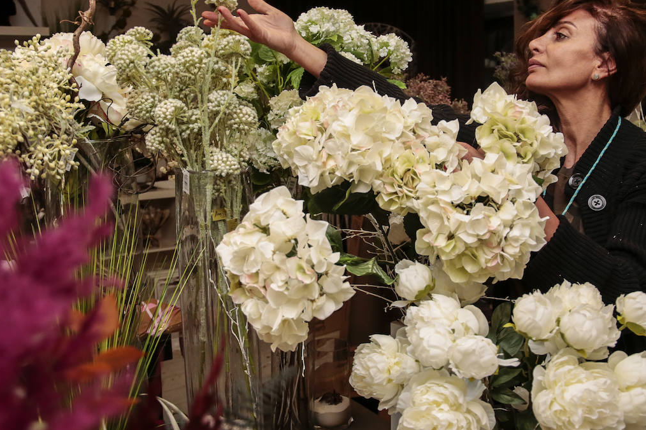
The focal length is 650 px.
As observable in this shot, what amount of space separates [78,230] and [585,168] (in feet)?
4.12

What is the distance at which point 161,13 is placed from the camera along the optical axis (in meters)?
4.97

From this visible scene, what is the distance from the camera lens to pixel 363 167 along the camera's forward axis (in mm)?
678

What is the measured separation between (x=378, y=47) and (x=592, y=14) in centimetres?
58

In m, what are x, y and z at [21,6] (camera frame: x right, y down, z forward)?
(-2.02, -1.40, 4.38)

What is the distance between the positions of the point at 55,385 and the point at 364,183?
457 millimetres

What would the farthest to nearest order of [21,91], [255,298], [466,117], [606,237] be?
[466,117]
[606,237]
[21,91]
[255,298]

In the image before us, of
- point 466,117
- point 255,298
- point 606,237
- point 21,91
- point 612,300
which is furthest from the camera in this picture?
point 466,117

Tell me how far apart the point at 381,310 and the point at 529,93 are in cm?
71

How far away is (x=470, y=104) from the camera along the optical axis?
17.1 ft

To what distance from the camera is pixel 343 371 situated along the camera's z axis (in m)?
1.26

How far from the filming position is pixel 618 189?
1275 millimetres

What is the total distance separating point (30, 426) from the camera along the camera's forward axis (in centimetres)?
25

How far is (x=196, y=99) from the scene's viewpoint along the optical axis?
37.2 inches

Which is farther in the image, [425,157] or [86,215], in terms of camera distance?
[425,157]

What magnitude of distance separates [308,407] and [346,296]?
54cm

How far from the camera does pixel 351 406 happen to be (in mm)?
1247

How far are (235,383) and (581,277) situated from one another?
526 millimetres

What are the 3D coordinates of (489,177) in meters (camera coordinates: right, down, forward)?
(0.16, -0.04, 0.64)

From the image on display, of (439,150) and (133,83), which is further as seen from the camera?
(133,83)

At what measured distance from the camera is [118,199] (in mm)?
950

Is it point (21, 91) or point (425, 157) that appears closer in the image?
point (425, 157)

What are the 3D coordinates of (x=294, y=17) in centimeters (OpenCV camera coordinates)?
(-25, -171, 567)
